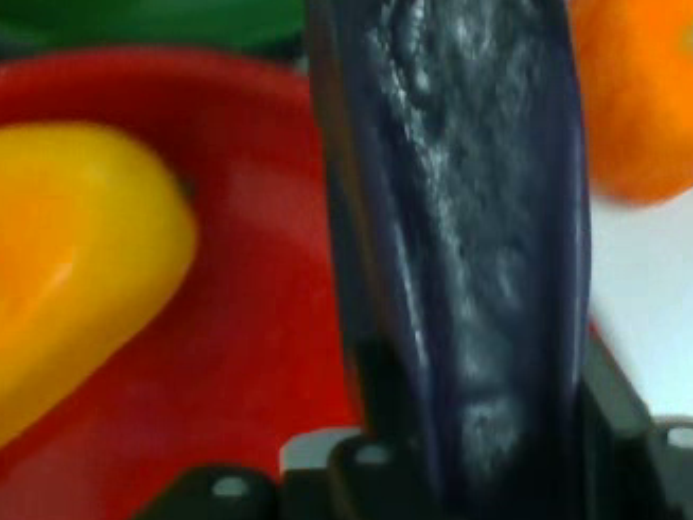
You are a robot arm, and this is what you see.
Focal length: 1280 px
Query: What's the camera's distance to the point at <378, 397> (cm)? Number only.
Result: 16.9
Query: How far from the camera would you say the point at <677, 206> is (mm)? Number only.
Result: 328
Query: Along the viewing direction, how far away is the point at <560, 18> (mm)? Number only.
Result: 174
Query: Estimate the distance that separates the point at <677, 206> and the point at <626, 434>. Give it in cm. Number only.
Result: 17.7
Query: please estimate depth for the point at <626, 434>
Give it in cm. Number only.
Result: 16.1
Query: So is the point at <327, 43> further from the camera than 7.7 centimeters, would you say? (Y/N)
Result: Y
